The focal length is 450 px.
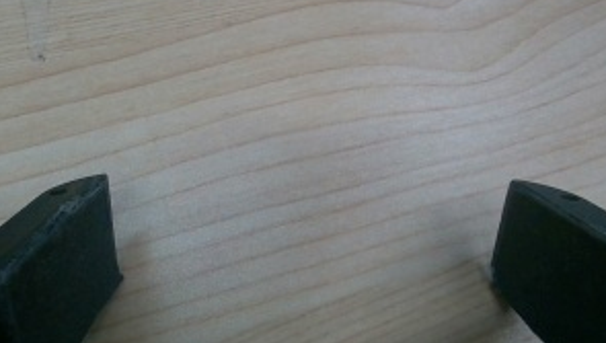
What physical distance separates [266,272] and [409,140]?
5.1cm

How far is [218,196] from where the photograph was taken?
4.20 inches

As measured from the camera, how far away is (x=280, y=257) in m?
0.101

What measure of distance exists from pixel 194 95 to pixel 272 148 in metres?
0.027

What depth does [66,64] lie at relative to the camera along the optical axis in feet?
0.395

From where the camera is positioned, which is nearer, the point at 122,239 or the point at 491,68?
the point at 122,239

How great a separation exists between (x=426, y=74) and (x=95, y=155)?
0.302 feet

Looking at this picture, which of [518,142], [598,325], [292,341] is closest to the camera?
[598,325]

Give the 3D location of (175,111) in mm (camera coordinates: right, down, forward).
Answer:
(-34, -16, 117)

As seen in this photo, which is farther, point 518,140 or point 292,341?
point 518,140

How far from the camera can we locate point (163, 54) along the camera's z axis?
0.411 feet

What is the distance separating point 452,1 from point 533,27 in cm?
2.5

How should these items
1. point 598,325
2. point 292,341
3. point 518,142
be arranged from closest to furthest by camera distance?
point 598,325 < point 292,341 < point 518,142

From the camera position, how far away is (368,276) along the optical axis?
0.101m

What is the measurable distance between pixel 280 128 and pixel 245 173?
0.016 m

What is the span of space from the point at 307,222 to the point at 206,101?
1.70 inches

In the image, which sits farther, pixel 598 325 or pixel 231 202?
pixel 231 202

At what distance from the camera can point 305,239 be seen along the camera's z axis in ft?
0.339

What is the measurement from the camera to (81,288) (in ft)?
0.233

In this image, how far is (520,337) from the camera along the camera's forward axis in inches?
3.85

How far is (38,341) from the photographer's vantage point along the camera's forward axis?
0.060m

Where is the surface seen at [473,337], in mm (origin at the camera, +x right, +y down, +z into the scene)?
(36, 36, 97)

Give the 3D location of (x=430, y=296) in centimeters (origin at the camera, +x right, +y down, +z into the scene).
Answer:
(2.8, 2.8, 10.0)
